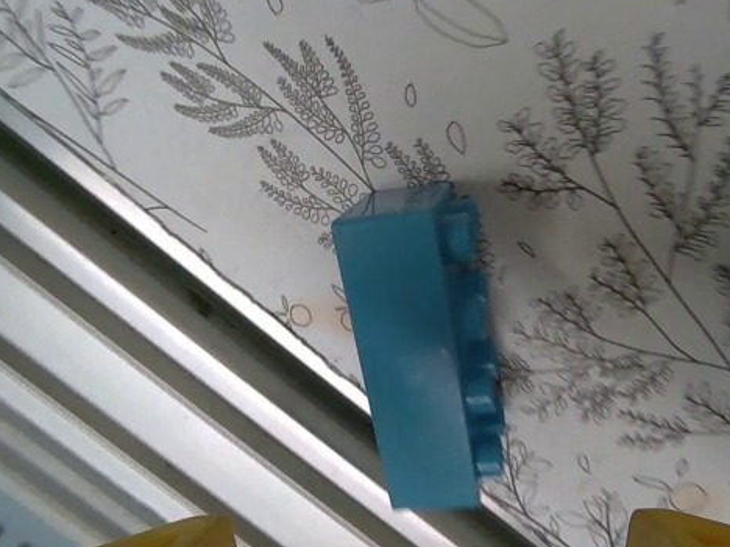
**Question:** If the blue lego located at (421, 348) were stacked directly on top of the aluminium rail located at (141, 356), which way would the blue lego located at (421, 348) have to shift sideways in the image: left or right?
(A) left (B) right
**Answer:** (A) left

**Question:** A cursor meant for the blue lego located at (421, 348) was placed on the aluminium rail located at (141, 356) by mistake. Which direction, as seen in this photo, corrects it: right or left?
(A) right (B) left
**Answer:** (A) right

